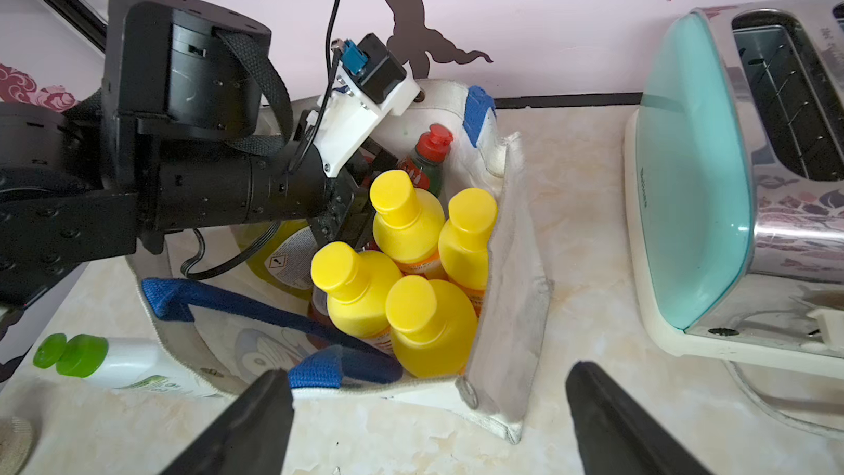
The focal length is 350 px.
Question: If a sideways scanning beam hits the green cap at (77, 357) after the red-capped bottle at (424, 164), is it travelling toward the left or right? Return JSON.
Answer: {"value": "left"}

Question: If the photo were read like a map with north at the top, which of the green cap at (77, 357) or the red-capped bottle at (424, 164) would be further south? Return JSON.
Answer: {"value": "the green cap"}

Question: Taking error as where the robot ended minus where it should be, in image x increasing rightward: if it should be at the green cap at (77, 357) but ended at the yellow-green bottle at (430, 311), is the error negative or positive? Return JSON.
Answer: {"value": "positive"}

